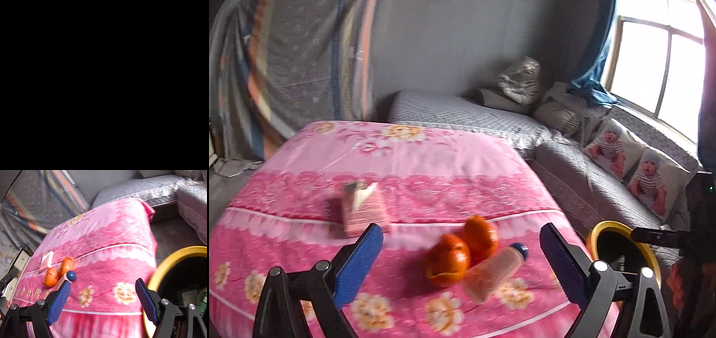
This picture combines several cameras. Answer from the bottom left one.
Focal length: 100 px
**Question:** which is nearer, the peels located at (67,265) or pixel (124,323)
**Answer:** Pixel (124,323).

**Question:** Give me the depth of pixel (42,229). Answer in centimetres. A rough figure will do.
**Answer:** 170 centimetres.

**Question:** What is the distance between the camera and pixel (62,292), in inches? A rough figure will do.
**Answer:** 4 inches.

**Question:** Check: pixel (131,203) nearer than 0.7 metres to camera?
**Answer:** Yep.

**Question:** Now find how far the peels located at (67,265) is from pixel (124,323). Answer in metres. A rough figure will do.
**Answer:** 0.24 metres.

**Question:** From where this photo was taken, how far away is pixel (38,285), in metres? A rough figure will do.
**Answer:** 0.37 metres.

